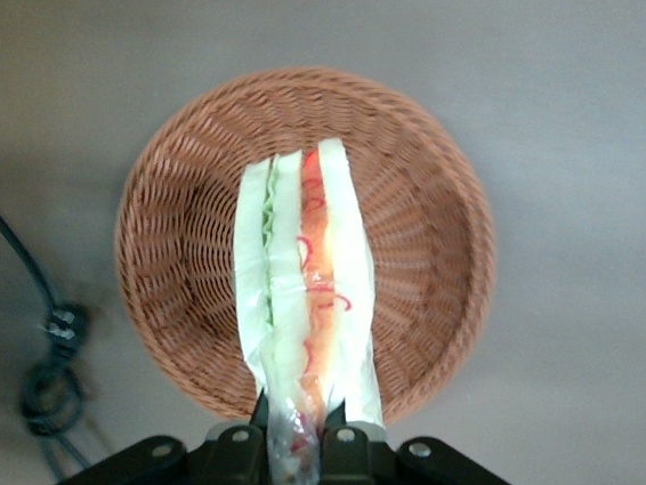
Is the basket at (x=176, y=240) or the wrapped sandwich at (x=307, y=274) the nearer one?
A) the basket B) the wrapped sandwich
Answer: B)
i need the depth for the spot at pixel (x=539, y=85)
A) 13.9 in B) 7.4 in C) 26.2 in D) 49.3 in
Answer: A)
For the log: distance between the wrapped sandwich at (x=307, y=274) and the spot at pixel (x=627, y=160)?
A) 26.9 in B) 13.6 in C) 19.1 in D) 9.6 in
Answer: B)
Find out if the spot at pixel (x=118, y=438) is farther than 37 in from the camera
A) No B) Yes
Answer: A)
